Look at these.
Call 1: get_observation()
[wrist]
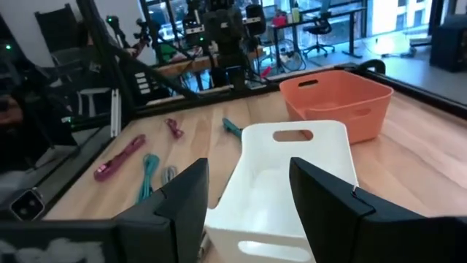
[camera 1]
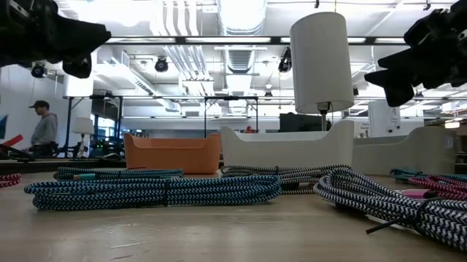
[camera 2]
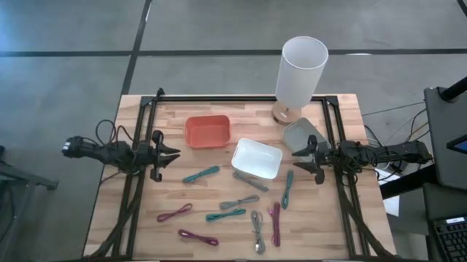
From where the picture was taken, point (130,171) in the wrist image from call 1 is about 46.3 cm away.
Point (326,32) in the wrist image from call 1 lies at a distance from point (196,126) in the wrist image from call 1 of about 456.6 cm.
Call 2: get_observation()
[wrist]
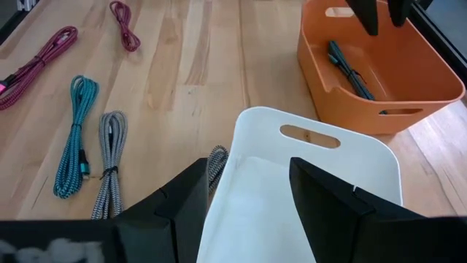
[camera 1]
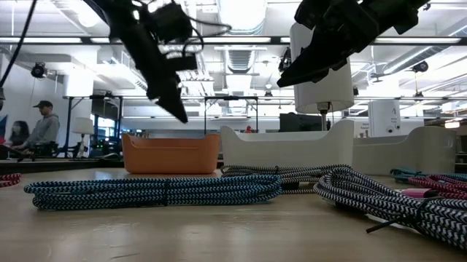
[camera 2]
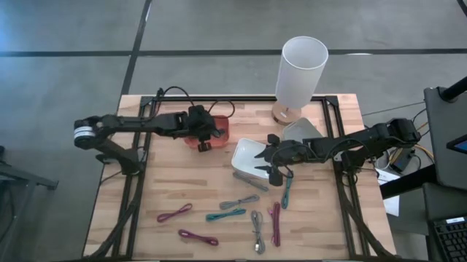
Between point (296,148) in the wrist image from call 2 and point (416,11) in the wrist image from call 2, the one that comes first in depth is point (296,148) in the wrist image from call 2.
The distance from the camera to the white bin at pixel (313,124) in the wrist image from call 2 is 21.1 cm.
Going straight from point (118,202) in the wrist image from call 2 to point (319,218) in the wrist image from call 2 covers 21.0 cm.
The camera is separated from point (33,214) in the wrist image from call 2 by 22.6 cm.
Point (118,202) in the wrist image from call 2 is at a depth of 23.0 cm.
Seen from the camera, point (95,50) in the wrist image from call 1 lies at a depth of 69.6 cm.
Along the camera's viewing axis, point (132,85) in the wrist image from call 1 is 74.9 cm out.
